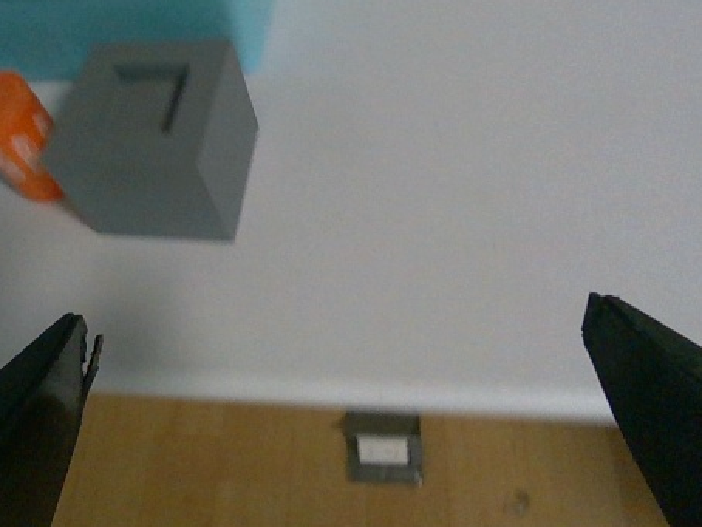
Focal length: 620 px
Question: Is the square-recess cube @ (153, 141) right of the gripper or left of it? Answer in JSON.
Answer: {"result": "left"}

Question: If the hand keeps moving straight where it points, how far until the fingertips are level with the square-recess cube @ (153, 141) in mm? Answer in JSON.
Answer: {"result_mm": 212}

